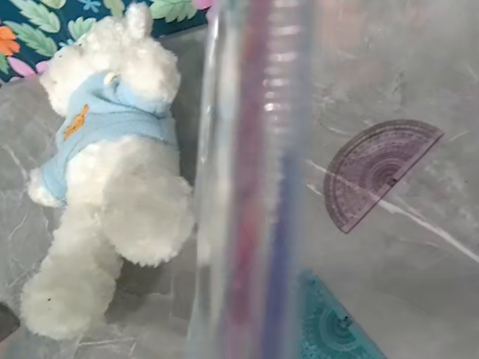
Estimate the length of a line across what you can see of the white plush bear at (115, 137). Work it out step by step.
Physical size ≈ 27.0 cm
Opposite edges: (103, 314), (124, 16)
Size in pixels = sqrt((124 - 103)^2 + (314 - 16)^2) = 299 px
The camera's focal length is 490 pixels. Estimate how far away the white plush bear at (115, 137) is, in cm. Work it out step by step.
Depth = focal length * physical size / size in pixels = 490 * 27.0 / 299 = 44.2 cm
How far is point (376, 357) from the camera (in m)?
0.318
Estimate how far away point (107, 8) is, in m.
0.632
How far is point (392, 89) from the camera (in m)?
0.406
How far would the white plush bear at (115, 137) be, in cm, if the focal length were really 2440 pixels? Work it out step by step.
Depth = focal length * physical size / size in pixels = 2440 * 27.0 / 299 = 220.3 cm
